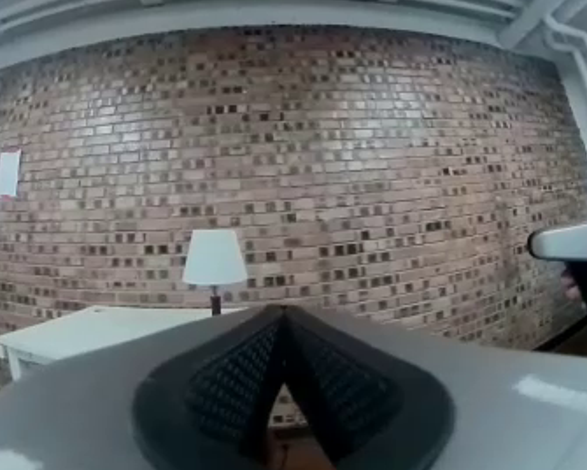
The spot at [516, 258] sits 1.47 m from the camera.
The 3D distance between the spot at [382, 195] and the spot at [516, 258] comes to 1.04 m.
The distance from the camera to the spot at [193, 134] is 1.26 m.
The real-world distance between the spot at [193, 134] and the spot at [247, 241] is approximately 0.63 m.
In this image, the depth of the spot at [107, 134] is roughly 1.21 m.
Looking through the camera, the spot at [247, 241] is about 1.29 m away.
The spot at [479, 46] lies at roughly 1.50 m from the camera.
